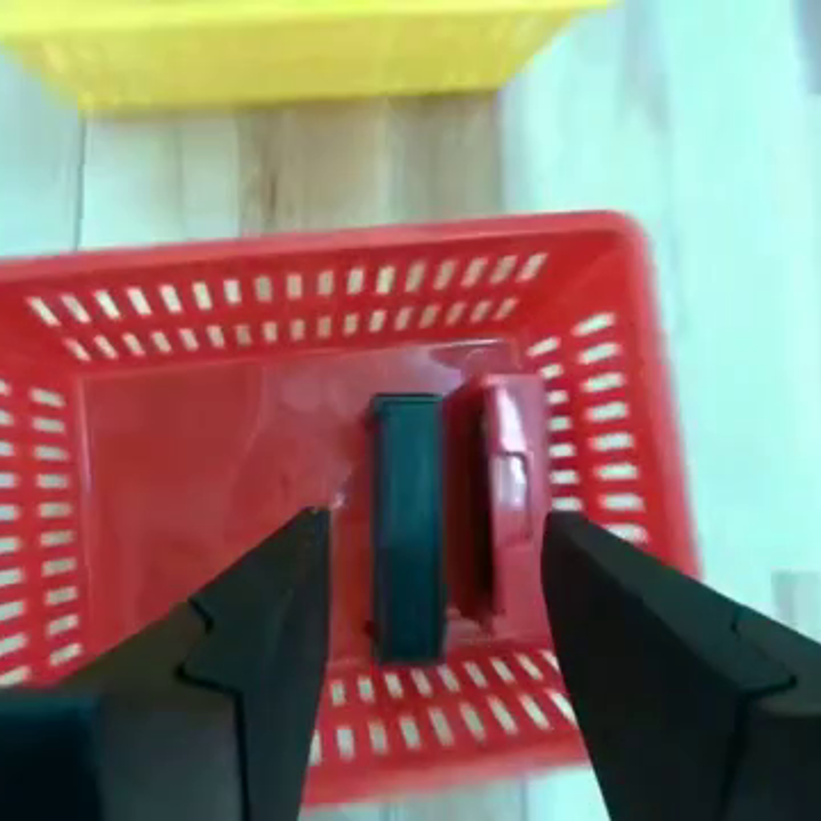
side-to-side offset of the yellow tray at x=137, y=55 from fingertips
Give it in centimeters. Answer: The off-center distance of the yellow tray at x=137, y=55 from the gripper centerline is 6.5 centimeters left.
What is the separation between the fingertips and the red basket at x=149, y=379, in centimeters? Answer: The distance separating the red basket at x=149, y=379 from the fingertips is 12.0 centimeters.
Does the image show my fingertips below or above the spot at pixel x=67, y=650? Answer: In the image, the fingertips are above the spot at pixel x=67, y=650.
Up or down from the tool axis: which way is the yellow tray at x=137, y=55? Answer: In the gripper's frame, the vertical direction toward the yellow tray at x=137, y=55 is up.
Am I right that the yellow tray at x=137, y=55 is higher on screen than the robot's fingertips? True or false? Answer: True.
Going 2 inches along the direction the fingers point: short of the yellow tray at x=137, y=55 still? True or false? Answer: true
